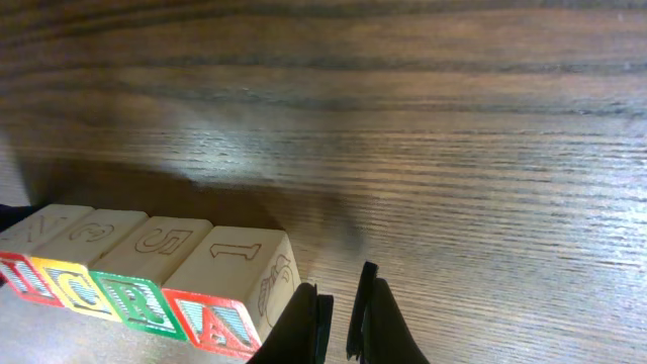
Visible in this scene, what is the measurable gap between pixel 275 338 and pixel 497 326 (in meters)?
0.081

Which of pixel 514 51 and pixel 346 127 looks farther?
pixel 346 127

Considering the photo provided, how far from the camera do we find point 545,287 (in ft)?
0.303

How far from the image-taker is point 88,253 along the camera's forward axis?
0.111 m

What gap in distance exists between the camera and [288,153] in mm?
96

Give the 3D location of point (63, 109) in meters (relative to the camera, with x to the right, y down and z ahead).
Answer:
(-0.092, -0.026, 0.116)

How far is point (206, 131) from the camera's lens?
10.2cm

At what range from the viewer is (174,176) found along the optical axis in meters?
0.116

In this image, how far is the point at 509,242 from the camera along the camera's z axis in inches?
3.49

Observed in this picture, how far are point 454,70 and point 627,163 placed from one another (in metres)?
0.042

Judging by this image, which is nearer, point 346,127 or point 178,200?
point 346,127

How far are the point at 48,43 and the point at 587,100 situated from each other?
0.487 feet

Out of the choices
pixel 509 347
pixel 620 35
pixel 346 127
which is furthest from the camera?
pixel 509 347

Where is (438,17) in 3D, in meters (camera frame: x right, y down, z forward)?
(0.024, -0.034, 0.067)

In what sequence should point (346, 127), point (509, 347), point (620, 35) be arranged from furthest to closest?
point (509, 347), point (346, 127), point (620, 35)

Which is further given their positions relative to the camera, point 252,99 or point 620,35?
point 252,99

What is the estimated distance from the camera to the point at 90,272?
0.106 metres

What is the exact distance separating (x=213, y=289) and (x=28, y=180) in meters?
0.121

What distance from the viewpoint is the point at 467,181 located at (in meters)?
0.084

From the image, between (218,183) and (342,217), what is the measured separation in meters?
0.043

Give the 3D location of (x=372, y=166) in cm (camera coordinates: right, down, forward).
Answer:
(1.4, -0.4, 9.0)

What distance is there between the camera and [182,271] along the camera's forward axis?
100 mm

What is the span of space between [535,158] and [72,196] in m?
0.173
